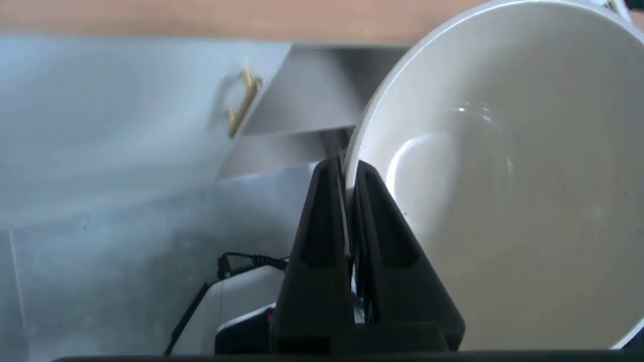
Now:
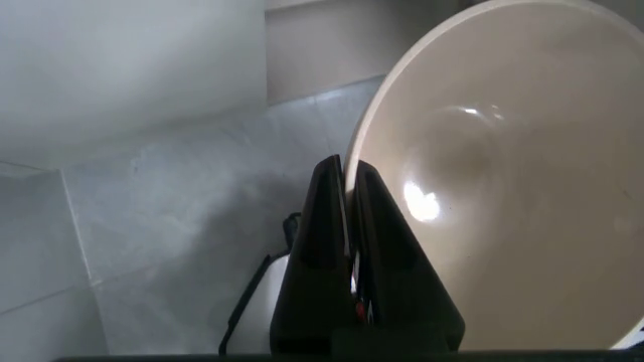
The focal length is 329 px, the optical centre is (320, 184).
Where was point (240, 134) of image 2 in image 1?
[177, 200]
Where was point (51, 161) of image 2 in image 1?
[23, 220]
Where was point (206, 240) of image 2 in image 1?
[143, 286]
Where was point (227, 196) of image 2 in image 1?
[163, 249]
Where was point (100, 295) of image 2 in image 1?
[33, 341]
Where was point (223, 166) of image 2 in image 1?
[162, 225]
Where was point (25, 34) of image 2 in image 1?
[103, 156]
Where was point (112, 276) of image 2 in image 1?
[49, 322]
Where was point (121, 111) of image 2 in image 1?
[111, 187]
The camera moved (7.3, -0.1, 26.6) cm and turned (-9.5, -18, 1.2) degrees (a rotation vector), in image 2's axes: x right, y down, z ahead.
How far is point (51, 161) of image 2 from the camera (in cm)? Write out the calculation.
In image 1: (23, 220)
Lens distortion: small
Corrected for the turn = (23, 220) rotated by (9.5, 18, -1.2) degrees = (174, 167)
Disparity in x = 174 − 51 = 123 px
Pixels from centre = 174 − 320 = -146 px
Depth = (focal length × move right − pixels from centre × move ahead) / disparity = (329 × 7.3 − (-146) × 26.6) / 123 = (2401.7 − (-3883.6)) / 123 = 6285.3 / 123 = 51.1 cm
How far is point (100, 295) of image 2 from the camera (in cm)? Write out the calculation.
In image 1: (33, 341)
Lens distortion: small
Corrected for the turn = (33, 341) rotated by (9.5, 18, -1.2) degrees = (191, 261)
Disparity in x = 191 − 100 = 91 px
Pixels from centre = 191 − 320 = -129 px
Depth = (focal length × move right − pixels from centre × move ahead) / disparity = (329 × 7.3 − (-129) × 26.6) / 91 = (2401.7 − (-3431.4)) / 91 = 5833.1 / 91 = 64.1 cm
